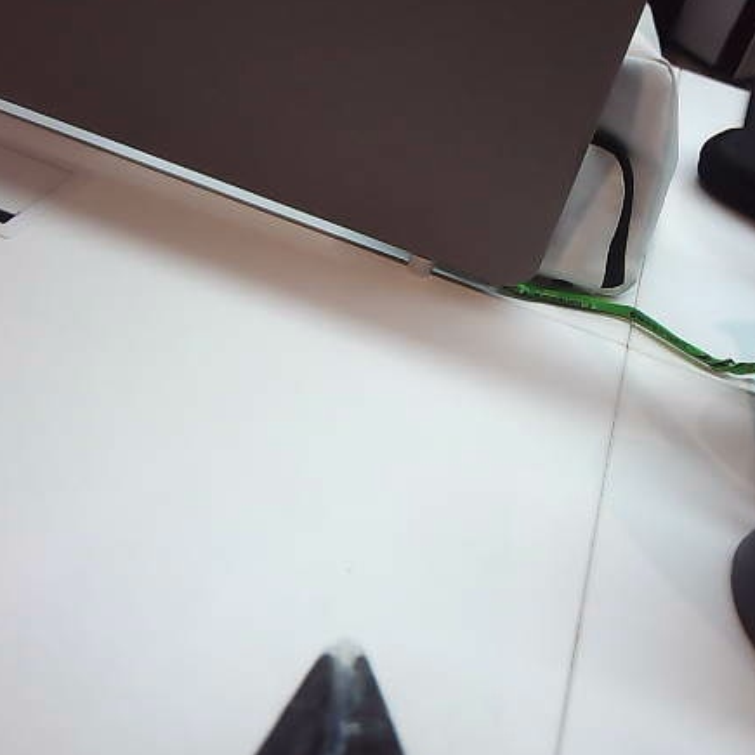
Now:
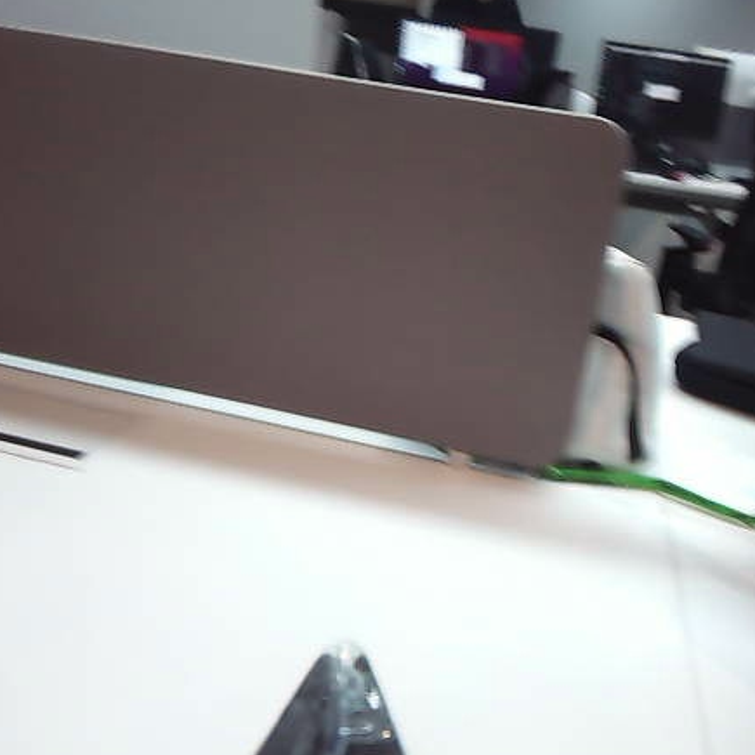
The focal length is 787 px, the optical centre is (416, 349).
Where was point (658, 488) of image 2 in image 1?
[629, 317]
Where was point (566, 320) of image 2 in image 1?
[553, 134]
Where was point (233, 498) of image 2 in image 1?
[166, 289]
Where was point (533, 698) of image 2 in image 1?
[425, 550]
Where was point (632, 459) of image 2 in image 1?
[605, 286]
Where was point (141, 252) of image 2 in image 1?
out of view
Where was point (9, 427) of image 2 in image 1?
out of view
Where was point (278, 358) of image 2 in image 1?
[229, 128]
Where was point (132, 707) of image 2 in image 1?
[20, 524]
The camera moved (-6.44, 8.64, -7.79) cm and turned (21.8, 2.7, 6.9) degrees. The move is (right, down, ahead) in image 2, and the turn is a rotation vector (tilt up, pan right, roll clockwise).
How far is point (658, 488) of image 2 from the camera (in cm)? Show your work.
Same point in image 1: (629, 317)
Lens distortion: small
Without the rotation = (629, 317) rotated by (-21.8, -2.7, -6.9) degrees = (613, 600)
Parallax in y = 600 − 488 = 112 px
Pixels from centre = 600 − 349 = 251 px
Depth = (focal length × move down − pixels from centre × move ahead) / parallax = (787 × 8.64 − 251 × (-7.79)) / 112 = (6799.68 − (-1955.29)) / 112 = 8754.97 / 112 = 78.2 cm
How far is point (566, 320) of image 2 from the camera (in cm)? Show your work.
Same point in image 1: (553, 134)
Lens distortion: small
Without the rotation = (553, 134) rotated by (-21.8, -2.7, -6.9) degrees = (503, 427)
Parallax in y = 427 − 320 = 107 px
Pixels from centre = 427 − 349 = 78 px
Depth = (focal length × move down − pixels from centre × move ahead) / parallax = (787 × 8.64 − 78 × (-7.79)) / 107 = (6799.68 − (-607.62)) / 107 = 7407.3 / 107 = 69.2 cm
